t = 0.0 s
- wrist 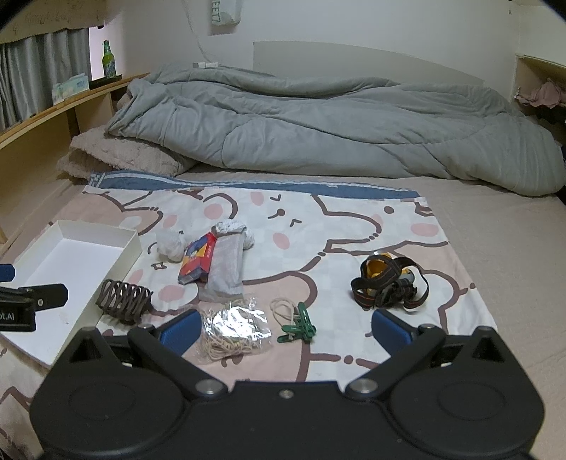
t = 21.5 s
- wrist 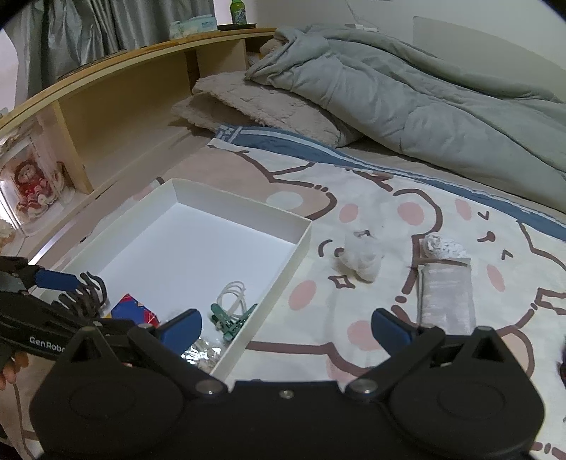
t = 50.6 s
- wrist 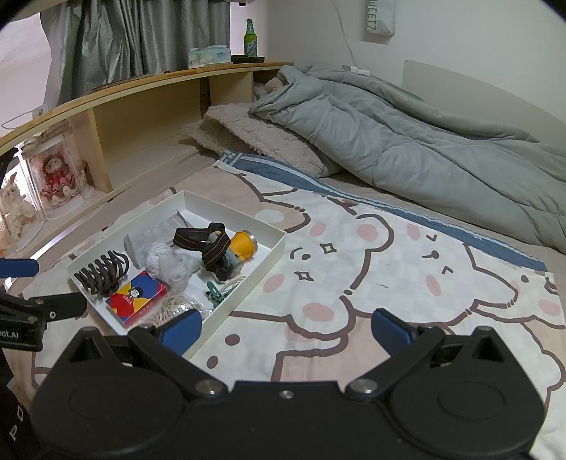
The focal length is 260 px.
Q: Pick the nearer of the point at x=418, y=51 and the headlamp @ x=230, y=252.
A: The headlamp @ x=230, y=252
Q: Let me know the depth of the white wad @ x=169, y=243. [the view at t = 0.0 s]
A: 45.1 centimetres
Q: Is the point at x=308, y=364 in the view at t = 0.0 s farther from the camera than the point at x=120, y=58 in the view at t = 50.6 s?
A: Nope
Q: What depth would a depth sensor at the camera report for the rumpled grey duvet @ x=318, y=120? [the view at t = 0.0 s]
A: 73.9 centimetres
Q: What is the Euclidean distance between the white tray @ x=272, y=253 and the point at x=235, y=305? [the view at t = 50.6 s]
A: 11.4 centimetres
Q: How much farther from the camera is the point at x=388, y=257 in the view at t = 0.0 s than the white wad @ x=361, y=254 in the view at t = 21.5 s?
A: 7.8 centimetres
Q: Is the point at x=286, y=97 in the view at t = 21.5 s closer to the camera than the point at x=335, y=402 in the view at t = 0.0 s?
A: Nope
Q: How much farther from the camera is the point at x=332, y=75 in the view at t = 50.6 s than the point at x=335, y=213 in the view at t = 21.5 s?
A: 41.0 centimetres
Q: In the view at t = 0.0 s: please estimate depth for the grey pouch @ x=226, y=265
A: 41.8 centimetres
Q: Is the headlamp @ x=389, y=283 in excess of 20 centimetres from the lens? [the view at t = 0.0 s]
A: Yep
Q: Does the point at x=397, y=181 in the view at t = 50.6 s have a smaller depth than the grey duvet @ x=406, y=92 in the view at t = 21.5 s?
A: Nope
